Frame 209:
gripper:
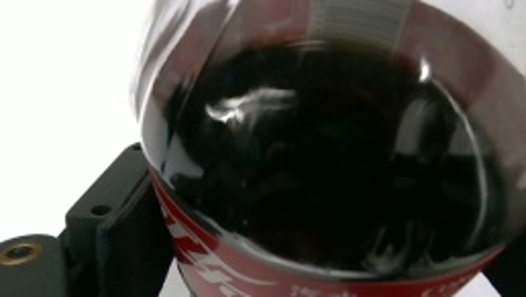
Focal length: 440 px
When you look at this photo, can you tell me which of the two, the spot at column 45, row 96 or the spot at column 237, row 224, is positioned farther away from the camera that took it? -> the spot at column 45, row 96
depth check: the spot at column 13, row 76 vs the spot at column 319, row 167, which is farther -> the spot at column 13, row 76
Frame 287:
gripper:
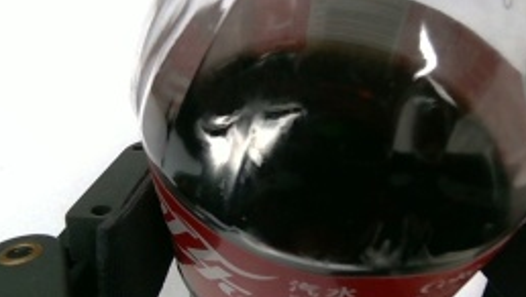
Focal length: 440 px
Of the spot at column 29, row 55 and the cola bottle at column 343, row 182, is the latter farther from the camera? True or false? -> false
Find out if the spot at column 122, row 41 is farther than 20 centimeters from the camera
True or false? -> true
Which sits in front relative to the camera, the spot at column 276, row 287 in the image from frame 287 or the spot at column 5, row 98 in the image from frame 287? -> the spot at column 276, row 287 in the image from frame 287
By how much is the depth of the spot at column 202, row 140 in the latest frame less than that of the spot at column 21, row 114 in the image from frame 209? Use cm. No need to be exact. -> 17 centimeters
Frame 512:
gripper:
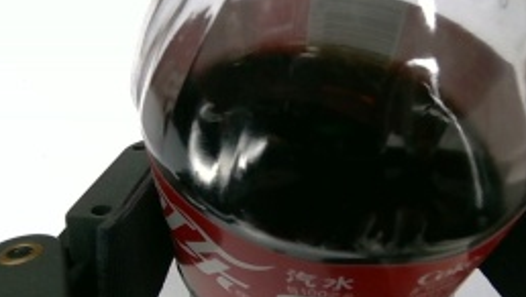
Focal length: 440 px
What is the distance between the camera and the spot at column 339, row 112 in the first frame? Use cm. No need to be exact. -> approximately 6 centimeters
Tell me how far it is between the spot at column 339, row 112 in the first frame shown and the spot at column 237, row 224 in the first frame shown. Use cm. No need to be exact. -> approximately 2 centimeters
